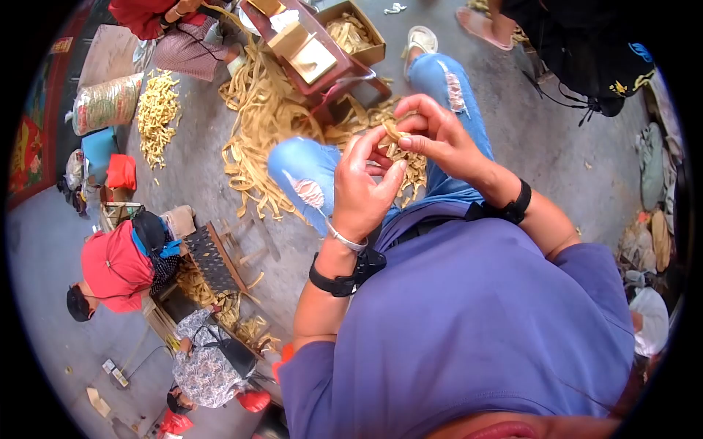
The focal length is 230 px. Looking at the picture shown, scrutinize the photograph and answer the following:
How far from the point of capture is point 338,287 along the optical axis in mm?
285

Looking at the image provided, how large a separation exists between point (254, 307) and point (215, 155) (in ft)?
3.320

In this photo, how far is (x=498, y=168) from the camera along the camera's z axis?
225 mm

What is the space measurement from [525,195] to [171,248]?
136.0 centimetres

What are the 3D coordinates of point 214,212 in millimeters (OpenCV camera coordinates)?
(-775, -16, 1135)

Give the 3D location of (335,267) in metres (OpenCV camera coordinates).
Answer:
(-0.017, 0.064, 0.272)

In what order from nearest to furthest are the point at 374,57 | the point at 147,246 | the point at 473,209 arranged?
the point at 473,209 → the point at 374,57 → the point at 147,246

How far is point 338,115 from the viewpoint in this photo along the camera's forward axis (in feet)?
2.525

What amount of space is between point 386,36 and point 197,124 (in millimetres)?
1088

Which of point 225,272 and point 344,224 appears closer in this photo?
point 344,224

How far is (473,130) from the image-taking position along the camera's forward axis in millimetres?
328

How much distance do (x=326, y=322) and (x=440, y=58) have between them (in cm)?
46.9

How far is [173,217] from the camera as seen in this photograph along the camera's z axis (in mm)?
957

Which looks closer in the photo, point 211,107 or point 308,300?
point 308,300

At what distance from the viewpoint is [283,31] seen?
30.7cm

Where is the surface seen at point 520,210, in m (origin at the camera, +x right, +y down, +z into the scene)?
(0.223, -0.007, 0.230)

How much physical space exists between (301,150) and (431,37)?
698 millimetres

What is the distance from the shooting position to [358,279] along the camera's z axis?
304 mm

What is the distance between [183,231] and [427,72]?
1351mm

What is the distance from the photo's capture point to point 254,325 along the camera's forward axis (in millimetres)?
1377

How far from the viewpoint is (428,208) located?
1.261 feet

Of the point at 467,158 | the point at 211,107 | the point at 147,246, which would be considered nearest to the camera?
the point at 467,158

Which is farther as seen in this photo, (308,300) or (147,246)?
(147,246)
